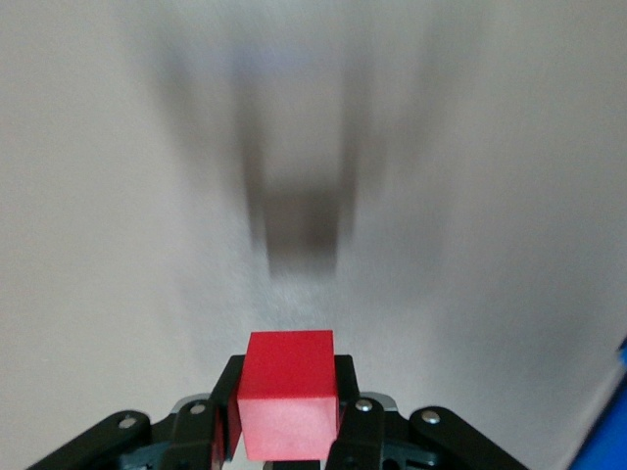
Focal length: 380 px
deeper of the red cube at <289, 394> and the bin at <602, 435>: the bin
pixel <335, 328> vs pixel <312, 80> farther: pixel <335, 328>
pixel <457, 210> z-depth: 20 centimeters
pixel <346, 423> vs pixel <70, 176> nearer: pixel <346, 423>
